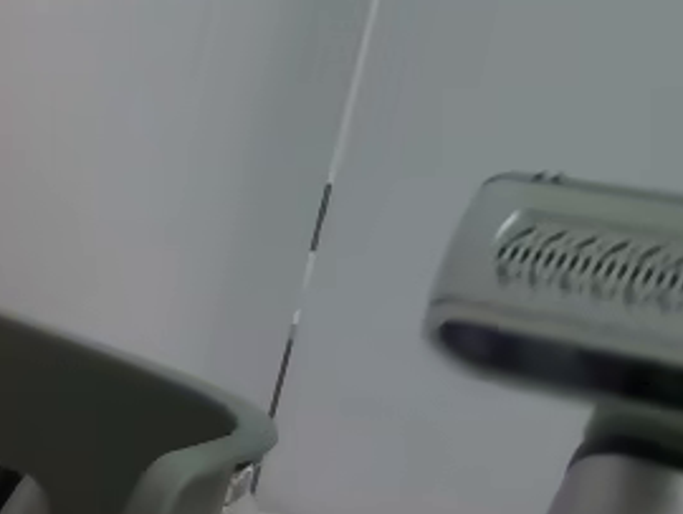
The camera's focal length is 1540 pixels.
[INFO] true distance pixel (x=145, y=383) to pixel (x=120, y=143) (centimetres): 36.9
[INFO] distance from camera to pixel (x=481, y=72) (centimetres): 89.6
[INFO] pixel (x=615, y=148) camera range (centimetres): 87.0
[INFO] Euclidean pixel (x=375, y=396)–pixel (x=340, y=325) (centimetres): 4.7
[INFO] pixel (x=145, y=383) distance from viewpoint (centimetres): 40.1
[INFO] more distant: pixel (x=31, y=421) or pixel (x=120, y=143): pixel (x=120, y=143)
